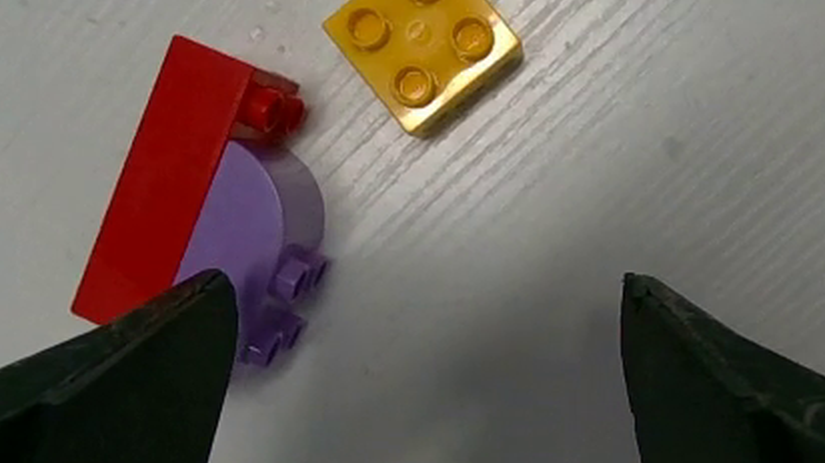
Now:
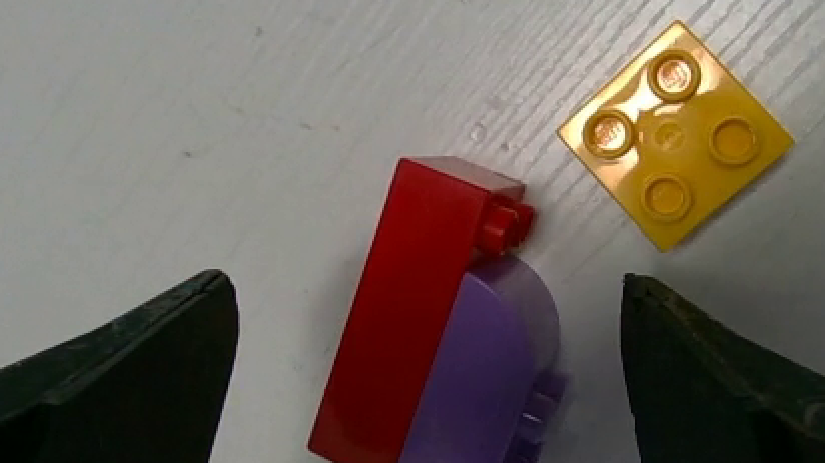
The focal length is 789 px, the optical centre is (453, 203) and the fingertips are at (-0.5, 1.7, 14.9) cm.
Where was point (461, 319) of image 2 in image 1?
[225, 188]
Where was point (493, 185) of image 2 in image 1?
[263, 67]
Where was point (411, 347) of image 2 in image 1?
[176, 211]
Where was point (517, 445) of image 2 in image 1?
[273, 312]
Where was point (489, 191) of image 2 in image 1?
[255, 68]
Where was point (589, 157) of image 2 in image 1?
[351, 48]
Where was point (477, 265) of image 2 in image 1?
[245, 143]
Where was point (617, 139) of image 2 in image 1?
[375, 33]
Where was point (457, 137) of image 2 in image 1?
[238, 36]
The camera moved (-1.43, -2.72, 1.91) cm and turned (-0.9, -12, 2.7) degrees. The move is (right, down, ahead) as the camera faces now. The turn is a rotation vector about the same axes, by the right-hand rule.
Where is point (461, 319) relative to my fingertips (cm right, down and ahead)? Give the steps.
Match in image 1: (225, 188)
Lens distortion: small
Corrected for the turn = (225, 188) rotated by (0.9, 12, -2.7) degrees = (395, 183)
Parallax in y = 183 - 319 = -136 px
Pixels from centre = 183 - 203 = -20 px
Depth = (focal length * move down - pixels from centre * move ahead) / parallax = (789 * (-2.72) - (-20) * 1.91) / (-136) = (-2146.08 - (-38.2)) / (-136) = -2107.88 / (-136) = 15.5 cm
Right of the camera = (x - centre x) * depth / focal length = (461 - 453) * 15.5 / 789 = 0.2 cm
Down from the camera = (y - centre y) * depth / focal length = (319 - 203) * 15.5 / 789 = 2.3 cm
From the fingertips = (right, down, depth) - fingertips = (0.2, 2.3, 15.5) - (-0.5, 1.7, 14.9) = (0.7, 0.6, 0.6) cm
Between the fingers? yes
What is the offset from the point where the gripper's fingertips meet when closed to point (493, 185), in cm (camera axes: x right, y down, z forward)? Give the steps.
Match in image 1: (263, 67)
Lens distortion: small
Corrected for the turn = (263, 67) rotated by (0.9, 12, -2.7) degrees = (425, 63)
Parallax in y = 63 - 185 = -122 px
Pixels from centre = 63 - 203 = -140 px
Depth = (focal length * move down - pixels from centre * move ahead) / parallax = (789 * (-2.72) - (-140) * 1.91) / (-122) = (-2146.08 - (-267.4)) / (-122) = -1878.68 / (-122) = 15.4 cm
Right of the camera = (x - centre x) * depth / focal length = (493 - 453) * 15.4 / 789 = 0.8 cm
Down from the camera = (y - centre y) * depth / focal length = (185 - 203) * 15.4 / 789 = -0.4 cm
From the fingertips = (right, down, depth) - fingertips = (0.8, -0.4, 15.4) - (-0.5, 1.7, 14.9) = (1.3, -2.1, 0.5) cm
Between the fingers? no
